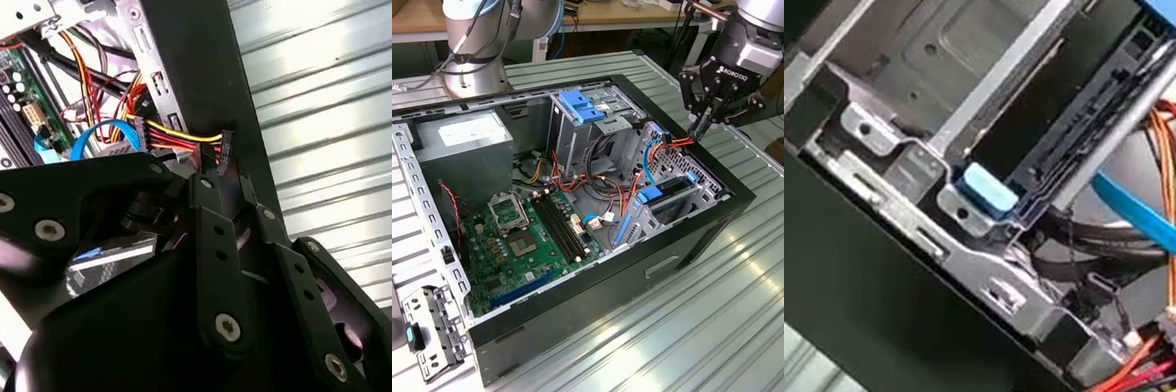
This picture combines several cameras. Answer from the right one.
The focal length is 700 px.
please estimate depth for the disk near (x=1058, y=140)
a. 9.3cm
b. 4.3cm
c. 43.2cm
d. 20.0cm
d. 20.0cm
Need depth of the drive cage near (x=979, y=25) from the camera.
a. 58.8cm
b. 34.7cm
b. 34.7cm
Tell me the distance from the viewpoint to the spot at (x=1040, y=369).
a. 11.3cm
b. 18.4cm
b. 18.4cm
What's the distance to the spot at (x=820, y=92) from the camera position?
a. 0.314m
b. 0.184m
b. 0.184m
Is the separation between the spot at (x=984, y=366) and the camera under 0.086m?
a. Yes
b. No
b. No
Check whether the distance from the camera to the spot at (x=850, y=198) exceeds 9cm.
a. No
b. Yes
b. Yes
